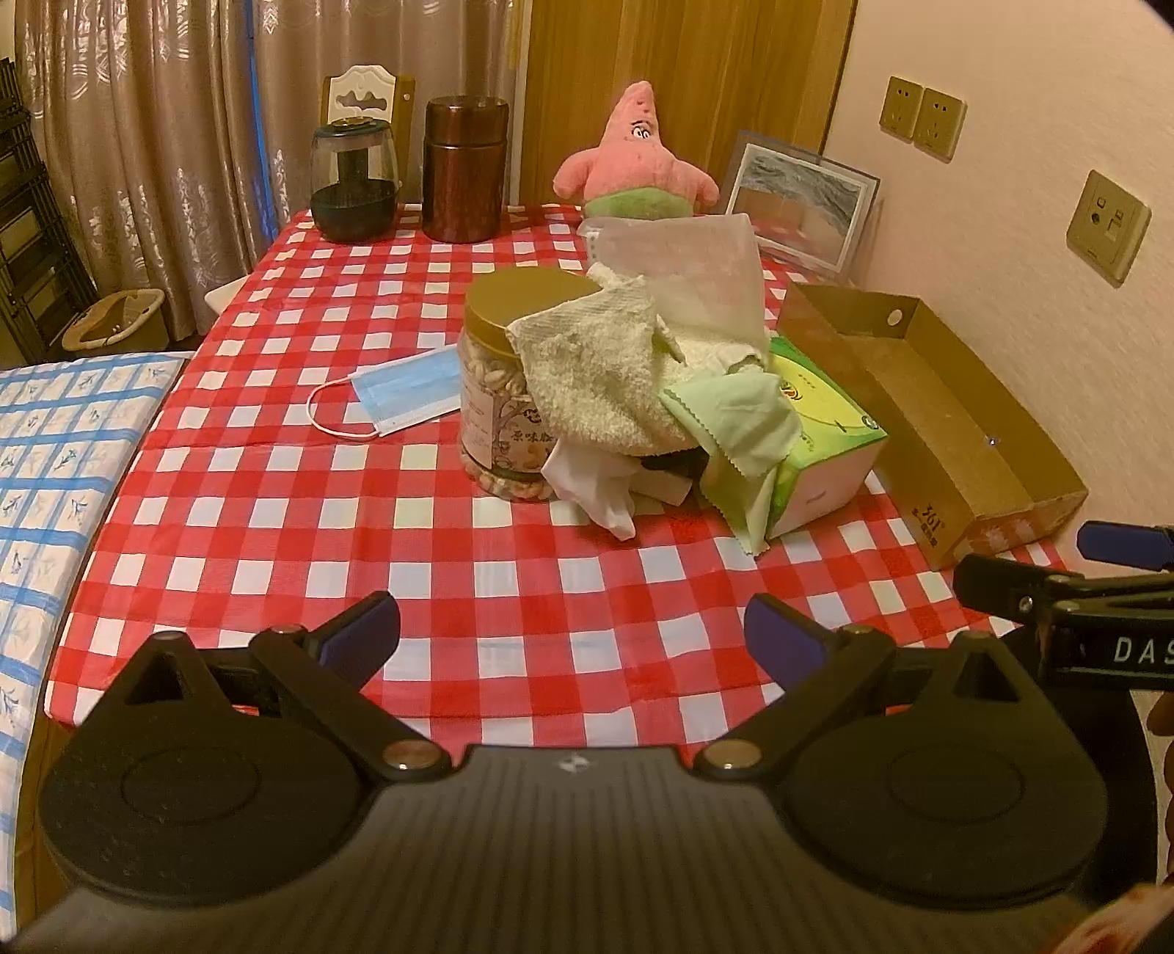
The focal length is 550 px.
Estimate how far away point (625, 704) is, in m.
0.282
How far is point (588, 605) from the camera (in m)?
0.329
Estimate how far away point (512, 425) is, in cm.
33.9
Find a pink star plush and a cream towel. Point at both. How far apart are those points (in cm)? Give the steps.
Pink star plush: pixel (635, 162), depth ≈ 63.4 cm
Cream towel: pixel (602, 375), depth ≈ 30.4 cm
Difference in the image plane ≈ 35.0 cm
Depth difference = 63.4 - 30.4 = 33.0 cm
Straight-line distance = √(difference in the image plane² + depth difference²) = √(35.0² + 33.0²) = 48.1 cm
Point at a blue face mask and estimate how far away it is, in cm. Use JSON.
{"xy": [404, 393], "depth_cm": 44.9}
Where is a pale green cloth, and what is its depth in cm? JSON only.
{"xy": [742, 426], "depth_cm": 31.2}
